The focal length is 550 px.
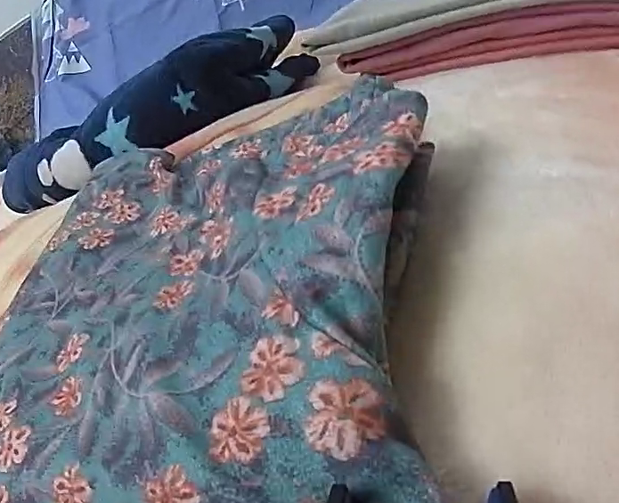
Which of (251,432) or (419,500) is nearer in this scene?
(419,500)

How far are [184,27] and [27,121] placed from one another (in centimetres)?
49.0

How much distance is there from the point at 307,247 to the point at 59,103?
122.4 cm

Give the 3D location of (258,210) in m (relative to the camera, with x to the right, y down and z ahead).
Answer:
(-0.022, -0.018, 0.229)

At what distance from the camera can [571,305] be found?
0.450 feet

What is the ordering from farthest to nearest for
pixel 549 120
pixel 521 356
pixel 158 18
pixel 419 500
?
pixel 158 18, pixel 549 120, pixel 521 356, pixel 419 500

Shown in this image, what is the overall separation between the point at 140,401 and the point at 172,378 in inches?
0.51

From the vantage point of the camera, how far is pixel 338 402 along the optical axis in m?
0.127

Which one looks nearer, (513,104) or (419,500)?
(419,500)

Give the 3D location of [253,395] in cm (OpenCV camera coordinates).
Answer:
(-1.6, 3.8, 14.4)

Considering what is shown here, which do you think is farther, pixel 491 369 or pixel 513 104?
pixel 513 104

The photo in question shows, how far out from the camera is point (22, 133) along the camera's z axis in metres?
1.257

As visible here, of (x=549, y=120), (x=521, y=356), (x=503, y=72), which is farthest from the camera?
(x=503, y=72)

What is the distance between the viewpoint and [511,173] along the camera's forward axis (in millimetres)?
200

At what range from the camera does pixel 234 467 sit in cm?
12.8

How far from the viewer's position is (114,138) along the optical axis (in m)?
0.504

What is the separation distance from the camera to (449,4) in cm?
31.4

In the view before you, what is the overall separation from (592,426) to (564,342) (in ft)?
0.090

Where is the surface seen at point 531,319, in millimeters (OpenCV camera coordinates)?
(61, 18, 140)

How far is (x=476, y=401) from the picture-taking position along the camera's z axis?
128mm

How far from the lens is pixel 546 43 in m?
0.304

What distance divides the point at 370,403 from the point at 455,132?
162 millimetres

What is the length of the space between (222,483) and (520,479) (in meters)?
0.072
